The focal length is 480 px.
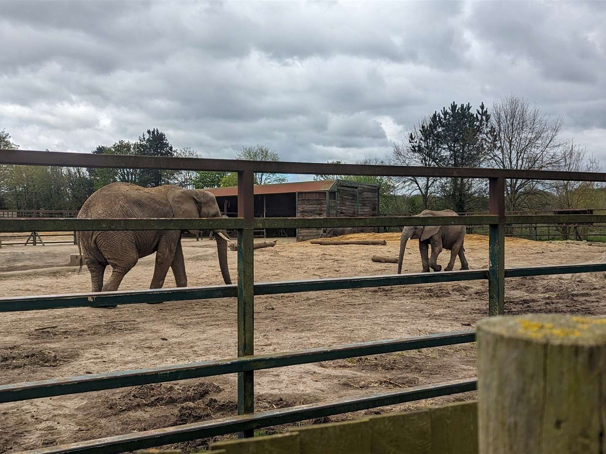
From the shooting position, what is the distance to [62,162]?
1.95 metres

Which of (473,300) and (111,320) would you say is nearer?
(111,320)

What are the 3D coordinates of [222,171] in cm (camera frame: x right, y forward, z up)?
(-38, 223, 26)

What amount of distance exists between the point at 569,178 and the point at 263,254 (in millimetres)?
13949

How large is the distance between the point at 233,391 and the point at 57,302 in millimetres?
1905

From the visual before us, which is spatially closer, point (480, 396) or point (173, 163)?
point (480, 396)

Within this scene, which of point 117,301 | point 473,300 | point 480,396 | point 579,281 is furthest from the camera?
point 579,281

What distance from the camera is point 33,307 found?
1841 mm

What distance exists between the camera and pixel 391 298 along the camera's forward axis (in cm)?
782

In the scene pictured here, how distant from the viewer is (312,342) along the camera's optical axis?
483cm

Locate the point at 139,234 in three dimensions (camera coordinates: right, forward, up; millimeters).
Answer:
(-2784, 8083, -132)

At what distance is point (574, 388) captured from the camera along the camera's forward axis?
0.72 meters

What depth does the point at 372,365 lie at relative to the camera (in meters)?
4.15

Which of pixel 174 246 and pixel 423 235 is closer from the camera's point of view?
pixel 174 246

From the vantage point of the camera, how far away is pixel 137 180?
128 feet

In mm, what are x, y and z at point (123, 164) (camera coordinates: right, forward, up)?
(-762, 2020, 265)

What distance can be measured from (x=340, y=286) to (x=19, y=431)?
6.94 ft

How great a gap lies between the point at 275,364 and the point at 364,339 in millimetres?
3069

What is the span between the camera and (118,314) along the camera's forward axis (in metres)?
6.52

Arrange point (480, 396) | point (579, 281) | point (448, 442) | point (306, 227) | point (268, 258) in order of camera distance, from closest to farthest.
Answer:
point (480, 396), point (448, 442), point (306, 227), point (579, 281), point (268, 258)

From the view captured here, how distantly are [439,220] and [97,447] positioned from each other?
194 centimetres

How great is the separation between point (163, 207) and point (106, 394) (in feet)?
16.9

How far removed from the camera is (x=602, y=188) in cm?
3068
